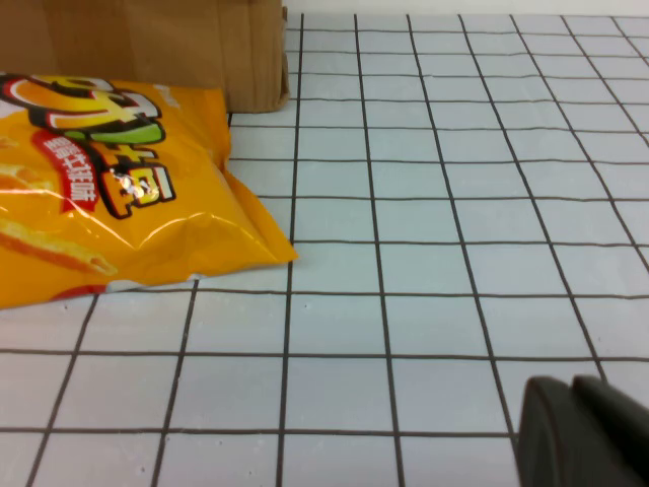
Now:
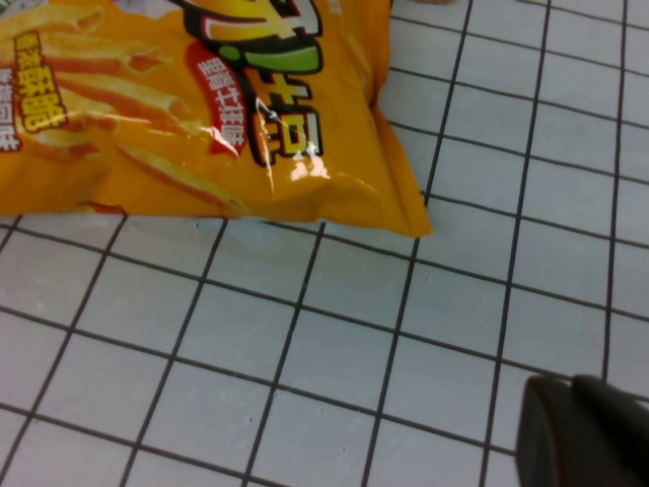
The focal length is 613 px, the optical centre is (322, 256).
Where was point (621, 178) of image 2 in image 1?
[455, 199]
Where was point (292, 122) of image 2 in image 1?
[141, 175]
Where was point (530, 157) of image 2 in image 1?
[375, 199]
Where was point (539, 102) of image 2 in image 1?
[373, 161]
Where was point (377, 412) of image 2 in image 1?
[280, 429]
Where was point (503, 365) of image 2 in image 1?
[394, 360]
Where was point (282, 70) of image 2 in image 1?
[127, 142]
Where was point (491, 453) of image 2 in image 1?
[402, 438]
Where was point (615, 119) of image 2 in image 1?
[438, 162]
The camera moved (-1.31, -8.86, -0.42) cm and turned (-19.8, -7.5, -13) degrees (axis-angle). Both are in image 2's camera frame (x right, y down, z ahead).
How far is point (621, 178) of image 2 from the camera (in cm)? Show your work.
Same point in image 1: (455, 199)
Lens distortion: small
Corrected for the turn = (455, 199) rotated by (19.8, 7.5, 13) degrees = (596, 11)
Parallax in y = 11 - 178 = -167 px
Pixels from centre = 11 - 256 = -245 px
Depth = (focal length * move down - pixels from centre * move ahead) / parallax = (613 * (-8.86) - (-245) * (-0.42)) / (-167) = (-5431.18 - 102.9) / (-167) = -5534.08 / (-167) = 33.1 cm
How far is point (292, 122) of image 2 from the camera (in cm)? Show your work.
Same point in image 1: (141, 175)
Lens distortion: small
Corrected for the turn = (141, 175) rotated by (19.8, 7.5, 13) degrees = (259, -88)
Parallax in y = -88 - 122 = -210 px
Pixels from centre = -88 - 256 = -344 px
Depth = (focal length * move down - pixels from centre * move ahead) / parallax = (613 * (-8.86) - (-344) * (-0.42)) / (-210) = (-5431.18 - 144.48) / (-210) = -5575.66 / (-210) = 26.6 cm
